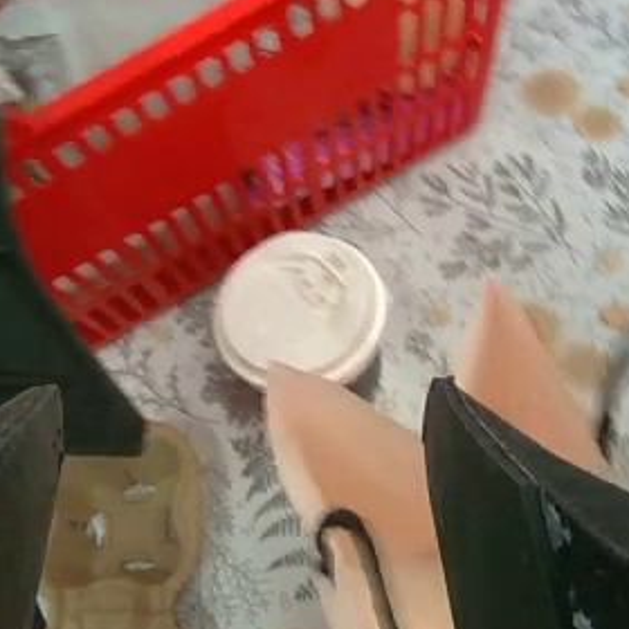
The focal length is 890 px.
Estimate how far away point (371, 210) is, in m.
0.60
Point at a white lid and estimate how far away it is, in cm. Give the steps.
Pixel: (302, 302)
Endpoints: (216, 310), (387, 310)
Apparent size = 387 - 216 = 171 px
Actual size ≈ 8.7 cm
Distance from the camera = focal length · actual size / apparent size = 890 · 8.7 / 171 = 45.3 cm
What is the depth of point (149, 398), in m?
0.57
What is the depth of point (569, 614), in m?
0.08
